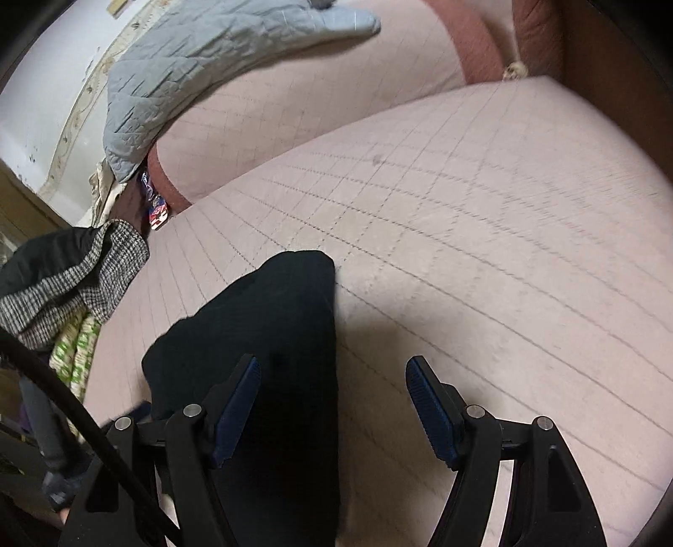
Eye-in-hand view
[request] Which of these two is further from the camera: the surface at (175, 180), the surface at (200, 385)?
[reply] surface at (175, 180)
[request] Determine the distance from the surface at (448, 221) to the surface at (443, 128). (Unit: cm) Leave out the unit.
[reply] 15.7
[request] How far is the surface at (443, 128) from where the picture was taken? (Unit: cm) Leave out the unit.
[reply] 24.5
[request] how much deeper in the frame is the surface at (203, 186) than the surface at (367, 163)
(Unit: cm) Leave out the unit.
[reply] 21.6
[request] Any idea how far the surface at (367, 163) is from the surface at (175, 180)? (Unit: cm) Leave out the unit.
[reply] 45.6
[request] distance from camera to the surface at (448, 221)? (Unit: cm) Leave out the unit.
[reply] 18.6
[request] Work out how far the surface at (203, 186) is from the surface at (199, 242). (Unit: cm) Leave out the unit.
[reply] 20.8
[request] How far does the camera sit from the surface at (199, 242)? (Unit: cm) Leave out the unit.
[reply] 36.4
